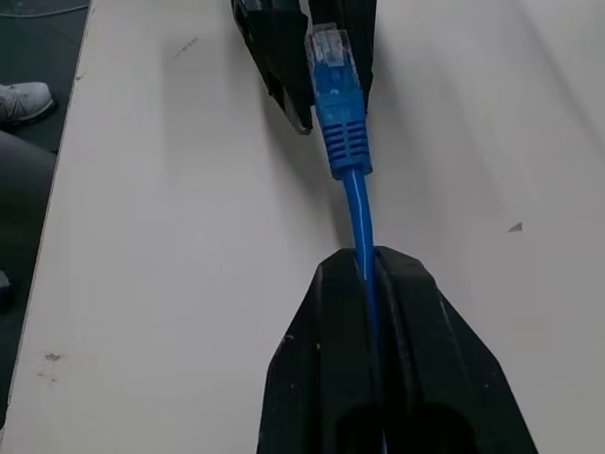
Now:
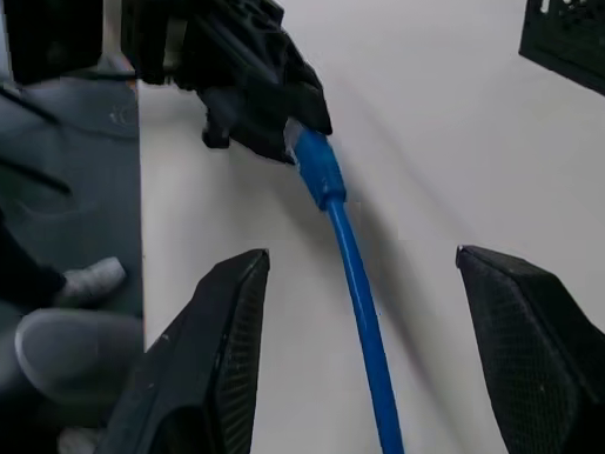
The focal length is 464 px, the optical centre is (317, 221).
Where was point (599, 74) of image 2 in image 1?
out of view
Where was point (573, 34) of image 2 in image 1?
out of view
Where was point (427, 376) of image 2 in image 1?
hidden
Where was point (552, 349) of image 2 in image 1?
on the gripper
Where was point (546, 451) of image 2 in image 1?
on the gripper
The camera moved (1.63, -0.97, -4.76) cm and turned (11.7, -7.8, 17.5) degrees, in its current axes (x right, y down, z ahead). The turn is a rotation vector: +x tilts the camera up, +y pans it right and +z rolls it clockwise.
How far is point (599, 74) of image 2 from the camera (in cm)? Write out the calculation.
Match in image 1: out of view, so can't triangulate
Depth ≈ 25.0 cm
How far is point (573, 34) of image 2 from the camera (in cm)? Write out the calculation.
Match in image 1: out of view, so can't triangulate
Depth ≈ 24.9 cm
